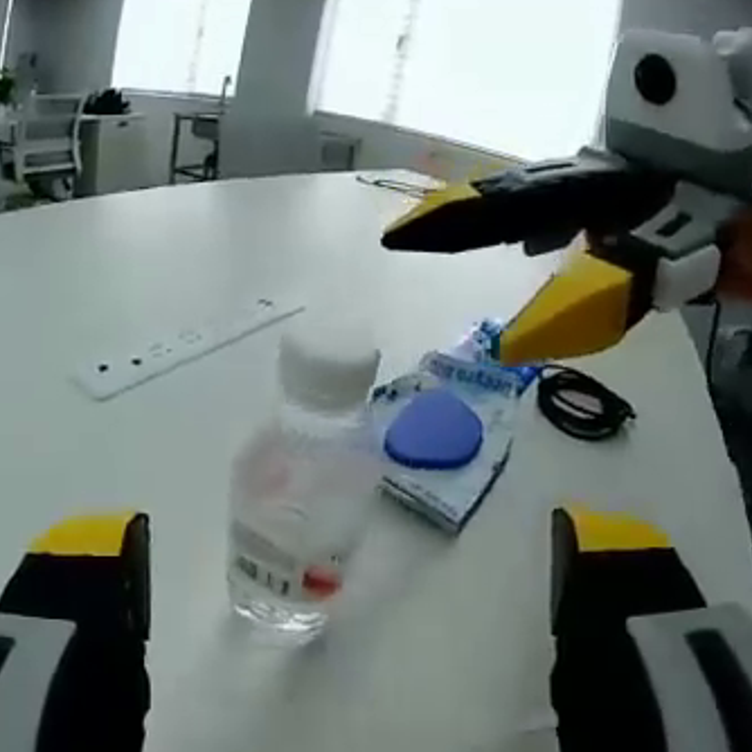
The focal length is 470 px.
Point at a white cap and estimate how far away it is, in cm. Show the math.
Location: (325, 359)
Opposite edges: (280, 360), (375, 374)
Span in the image = sqrt((375 - 280)**2 + (374 - 360)**2) = 96 px
Actual span ~ 3.0 cm
Depth = focal length * actual span / span in the image = 470 * 3.0 / 96 = 14.7 cm
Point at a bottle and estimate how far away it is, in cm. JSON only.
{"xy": [305, 471], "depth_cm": 15.0}
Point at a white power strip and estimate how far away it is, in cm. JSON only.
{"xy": [124, 368], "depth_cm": 39.2}
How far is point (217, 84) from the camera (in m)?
3.215
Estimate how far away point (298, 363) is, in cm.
14.2
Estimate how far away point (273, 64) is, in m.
2.856
